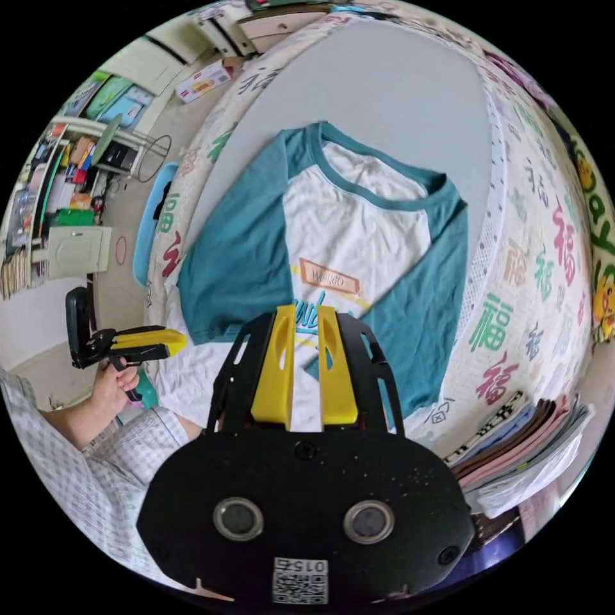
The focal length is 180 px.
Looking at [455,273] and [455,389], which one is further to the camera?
[455,389]

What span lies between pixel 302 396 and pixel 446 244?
35.7 centimetres

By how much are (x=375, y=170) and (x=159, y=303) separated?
0.520m

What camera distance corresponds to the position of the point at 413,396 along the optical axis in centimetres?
28.0

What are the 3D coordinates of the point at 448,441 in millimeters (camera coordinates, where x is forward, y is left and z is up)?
(321, -370, -338)

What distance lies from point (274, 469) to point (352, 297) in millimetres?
248

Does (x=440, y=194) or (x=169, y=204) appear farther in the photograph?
(x=169, y=204)

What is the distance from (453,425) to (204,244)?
2.216 ft

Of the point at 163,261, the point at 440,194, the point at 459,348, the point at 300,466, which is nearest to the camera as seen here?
the point at 300,466

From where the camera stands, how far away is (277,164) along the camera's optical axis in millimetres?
235

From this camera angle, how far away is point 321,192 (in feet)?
0.779

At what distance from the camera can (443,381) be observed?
287mm

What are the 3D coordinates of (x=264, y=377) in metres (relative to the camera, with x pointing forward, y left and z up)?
(0.073, 0.020, -0.027)

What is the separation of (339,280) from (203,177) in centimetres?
35.4

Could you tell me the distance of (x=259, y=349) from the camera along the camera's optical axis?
0.277 ft

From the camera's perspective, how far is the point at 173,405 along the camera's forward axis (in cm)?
40.3

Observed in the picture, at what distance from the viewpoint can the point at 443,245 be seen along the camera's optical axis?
21.9 cm

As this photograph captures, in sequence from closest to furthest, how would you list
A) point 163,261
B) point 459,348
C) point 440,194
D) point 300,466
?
point 300,466, point 440,194, point 459,348, point 163,261

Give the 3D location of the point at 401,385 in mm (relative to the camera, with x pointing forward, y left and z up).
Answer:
(283, -163, -128)

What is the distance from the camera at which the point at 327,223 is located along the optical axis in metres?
0.248

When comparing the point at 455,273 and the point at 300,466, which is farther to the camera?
the point at 455,273

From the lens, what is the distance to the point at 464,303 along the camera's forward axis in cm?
24.4

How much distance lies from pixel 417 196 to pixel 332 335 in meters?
0.271
